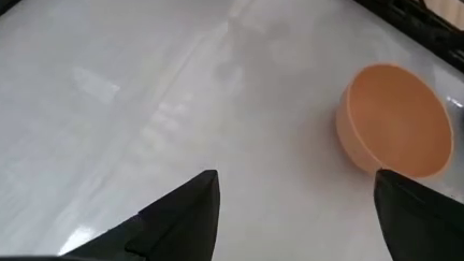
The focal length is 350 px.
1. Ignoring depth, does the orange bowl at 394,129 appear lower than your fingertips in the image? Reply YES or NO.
NO
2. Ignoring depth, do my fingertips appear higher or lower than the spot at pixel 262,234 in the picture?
higher
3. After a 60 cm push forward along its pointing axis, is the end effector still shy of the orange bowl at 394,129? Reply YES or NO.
NO
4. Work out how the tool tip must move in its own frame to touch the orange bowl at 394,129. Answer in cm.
16.0 cm to the right, 10.5 cm down, 33.5 cm forward
